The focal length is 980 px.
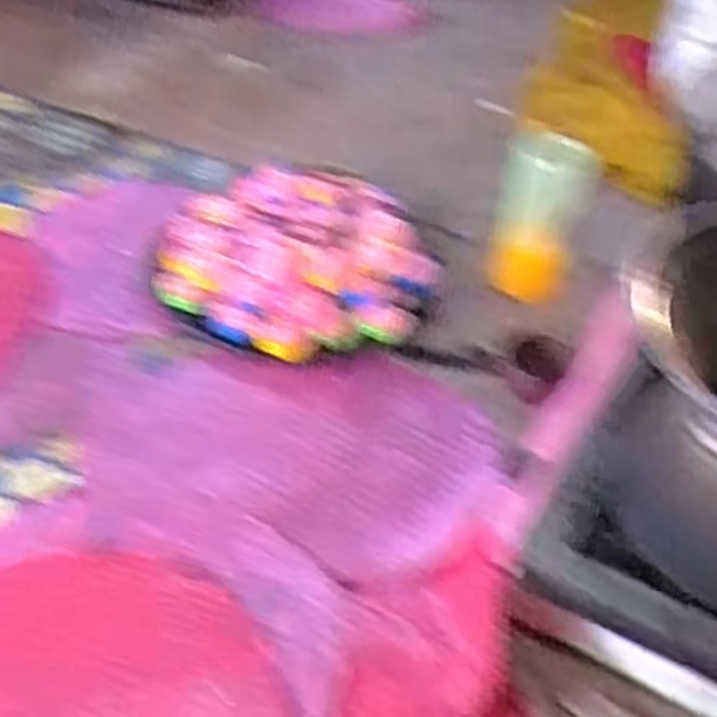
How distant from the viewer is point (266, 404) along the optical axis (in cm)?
115.2

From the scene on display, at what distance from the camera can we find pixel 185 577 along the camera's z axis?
0.939m

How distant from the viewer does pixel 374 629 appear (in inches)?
35.50

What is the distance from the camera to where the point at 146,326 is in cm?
123.1

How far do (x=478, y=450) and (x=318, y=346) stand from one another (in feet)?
0.836

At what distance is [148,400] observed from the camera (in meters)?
1.152

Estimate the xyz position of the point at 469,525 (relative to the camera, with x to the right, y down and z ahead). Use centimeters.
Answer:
(11.3, 17.0, 99.6)

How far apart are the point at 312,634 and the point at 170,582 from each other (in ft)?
0.496

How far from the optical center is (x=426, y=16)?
2.033 m

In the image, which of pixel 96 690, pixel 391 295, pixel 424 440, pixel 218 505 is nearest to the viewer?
pixel 96 690

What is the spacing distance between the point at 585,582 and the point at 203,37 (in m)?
1.431

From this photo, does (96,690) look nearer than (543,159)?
Yes

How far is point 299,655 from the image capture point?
869mm

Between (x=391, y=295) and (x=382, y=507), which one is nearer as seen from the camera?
(x=382, y=507)

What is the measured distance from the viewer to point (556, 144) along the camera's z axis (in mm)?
1292

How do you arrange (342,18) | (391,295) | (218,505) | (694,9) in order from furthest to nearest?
(342,18) > (694,9) > (391,295) > (218,505)

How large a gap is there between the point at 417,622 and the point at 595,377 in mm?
351

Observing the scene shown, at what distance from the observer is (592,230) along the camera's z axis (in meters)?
1.334

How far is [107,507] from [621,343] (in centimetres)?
56.8

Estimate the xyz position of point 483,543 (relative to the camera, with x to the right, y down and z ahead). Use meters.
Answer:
(0.121, 0.180, 0.947)

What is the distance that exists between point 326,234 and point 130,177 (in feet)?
1.243

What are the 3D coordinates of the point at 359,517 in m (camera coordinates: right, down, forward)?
(0.001, 0.169, 1.033)
